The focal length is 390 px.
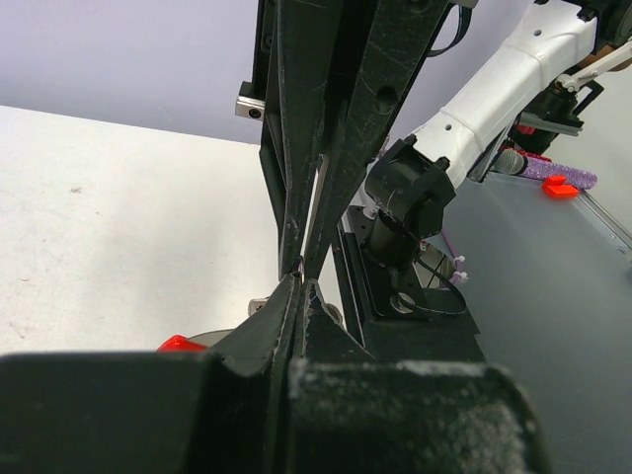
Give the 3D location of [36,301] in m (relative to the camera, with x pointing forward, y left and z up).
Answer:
(0.347, 0.252, -0.055)

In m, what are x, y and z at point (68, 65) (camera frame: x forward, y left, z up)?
(0.578, 0.370, 0.265)

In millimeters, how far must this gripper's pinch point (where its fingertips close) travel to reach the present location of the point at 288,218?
26

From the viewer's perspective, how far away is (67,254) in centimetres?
39.4

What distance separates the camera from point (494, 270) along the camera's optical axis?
54.7cm

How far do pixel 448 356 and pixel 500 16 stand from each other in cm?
54.1

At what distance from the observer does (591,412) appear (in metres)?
0.40

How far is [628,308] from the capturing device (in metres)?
0.56

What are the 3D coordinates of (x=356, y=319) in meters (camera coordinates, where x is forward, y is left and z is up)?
(0.424, -0.047, -0.085)

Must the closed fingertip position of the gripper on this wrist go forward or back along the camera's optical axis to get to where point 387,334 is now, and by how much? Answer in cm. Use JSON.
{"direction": "forward", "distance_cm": 26.6}

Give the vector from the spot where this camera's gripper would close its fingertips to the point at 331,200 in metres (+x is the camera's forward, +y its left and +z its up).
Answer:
(0.001, -0.012, 0.033)

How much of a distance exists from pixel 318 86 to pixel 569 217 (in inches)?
29.88

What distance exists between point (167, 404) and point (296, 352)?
5.0 centimetres

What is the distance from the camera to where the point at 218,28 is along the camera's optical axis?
1.854 ft

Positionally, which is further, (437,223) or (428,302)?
(428,302)

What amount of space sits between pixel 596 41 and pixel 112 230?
1.749 ft

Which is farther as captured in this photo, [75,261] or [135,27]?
[135,27]

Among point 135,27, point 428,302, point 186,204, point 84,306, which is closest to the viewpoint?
point 84,306

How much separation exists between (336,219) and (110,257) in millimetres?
338

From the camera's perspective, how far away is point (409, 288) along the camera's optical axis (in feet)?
1.52

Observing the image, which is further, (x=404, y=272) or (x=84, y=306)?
(x=404, y=272)

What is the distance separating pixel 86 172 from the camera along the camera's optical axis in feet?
1.62

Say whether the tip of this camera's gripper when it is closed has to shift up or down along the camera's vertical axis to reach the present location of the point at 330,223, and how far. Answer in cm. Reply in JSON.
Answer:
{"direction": "up", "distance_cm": 2.4}

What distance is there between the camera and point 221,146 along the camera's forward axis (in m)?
0.62

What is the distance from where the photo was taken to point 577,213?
0.75 m

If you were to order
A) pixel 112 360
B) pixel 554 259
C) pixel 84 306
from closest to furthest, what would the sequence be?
pixel 112 360 < pixel 84 306 < pixel 554 259

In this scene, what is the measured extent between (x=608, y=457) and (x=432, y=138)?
350mm
